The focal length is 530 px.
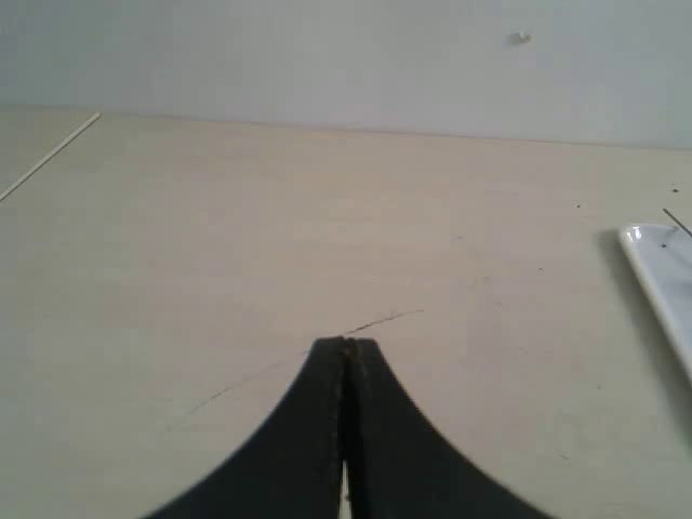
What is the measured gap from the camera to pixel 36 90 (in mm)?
685

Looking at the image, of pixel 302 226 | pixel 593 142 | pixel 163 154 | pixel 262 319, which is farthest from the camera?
pixel 593 142

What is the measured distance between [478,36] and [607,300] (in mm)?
335

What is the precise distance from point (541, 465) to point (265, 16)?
0.525 m

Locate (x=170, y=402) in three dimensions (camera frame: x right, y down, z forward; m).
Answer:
(-0.108, 0.104, 0.332)

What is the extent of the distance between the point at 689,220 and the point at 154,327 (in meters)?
0.509

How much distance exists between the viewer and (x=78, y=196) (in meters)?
0.530

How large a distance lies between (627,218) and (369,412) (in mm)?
528

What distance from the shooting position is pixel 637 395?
349 millimetres

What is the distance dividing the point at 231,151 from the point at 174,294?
0.253 meters

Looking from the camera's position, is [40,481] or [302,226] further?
[302,226]

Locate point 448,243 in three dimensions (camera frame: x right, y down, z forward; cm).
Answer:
(9.4, 0.8, 48.3)

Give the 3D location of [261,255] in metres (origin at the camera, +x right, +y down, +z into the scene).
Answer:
(-0.072, 0.018, 0.460)

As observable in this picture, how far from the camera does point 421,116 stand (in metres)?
0.670

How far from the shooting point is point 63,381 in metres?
0.344

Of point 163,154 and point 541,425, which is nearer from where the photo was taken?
point 541,425

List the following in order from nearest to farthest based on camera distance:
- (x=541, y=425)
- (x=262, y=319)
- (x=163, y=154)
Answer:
(x=541, y=425) → (x=262, y=319) → (x=163, y=154)

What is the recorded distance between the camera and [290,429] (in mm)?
79

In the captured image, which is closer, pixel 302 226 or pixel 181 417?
pixel 181 417

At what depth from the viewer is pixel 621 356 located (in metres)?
0.378

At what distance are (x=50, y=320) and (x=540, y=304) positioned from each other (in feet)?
1.204

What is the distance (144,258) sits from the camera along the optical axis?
450 millimetres

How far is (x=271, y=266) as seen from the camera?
44.8 centimetres
